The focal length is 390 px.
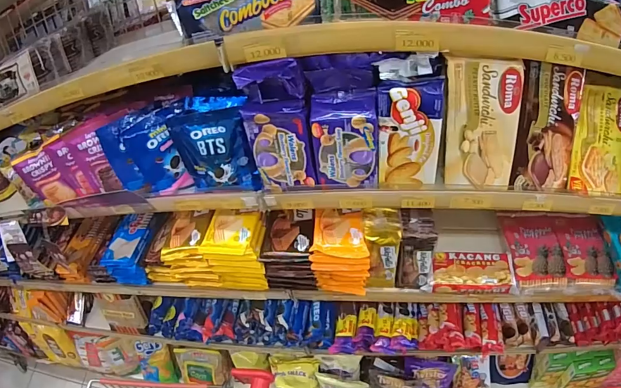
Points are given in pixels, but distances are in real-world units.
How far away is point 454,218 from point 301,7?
57.8cm

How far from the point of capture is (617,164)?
1.569 feet

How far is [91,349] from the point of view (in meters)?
1.125

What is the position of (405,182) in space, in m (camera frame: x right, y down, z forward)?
(0.136, -0.019, 0.551)

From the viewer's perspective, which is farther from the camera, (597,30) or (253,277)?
(253,277)

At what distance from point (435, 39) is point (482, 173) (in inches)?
8.34

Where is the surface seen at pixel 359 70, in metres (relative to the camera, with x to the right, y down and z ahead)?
(0.057, -0.152, 0.456)

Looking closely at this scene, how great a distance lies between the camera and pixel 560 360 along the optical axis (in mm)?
844

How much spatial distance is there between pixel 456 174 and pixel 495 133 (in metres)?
0.085

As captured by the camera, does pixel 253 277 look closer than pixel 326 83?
No

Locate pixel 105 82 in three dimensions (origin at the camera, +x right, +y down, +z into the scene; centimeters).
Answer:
(-29.4, -17.3, 49.3)

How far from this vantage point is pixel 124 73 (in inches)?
18.86

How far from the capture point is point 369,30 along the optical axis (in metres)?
0.419

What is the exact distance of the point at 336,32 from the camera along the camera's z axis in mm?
428

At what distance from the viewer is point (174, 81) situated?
0.692 meters

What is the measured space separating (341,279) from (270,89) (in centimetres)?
36.7

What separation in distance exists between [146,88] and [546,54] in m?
0.671

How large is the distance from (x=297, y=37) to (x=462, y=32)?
19.1 centimetres

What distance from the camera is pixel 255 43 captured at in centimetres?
44.9

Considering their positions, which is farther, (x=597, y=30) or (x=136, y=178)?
(x=136, y=178)

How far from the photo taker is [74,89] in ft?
1.651
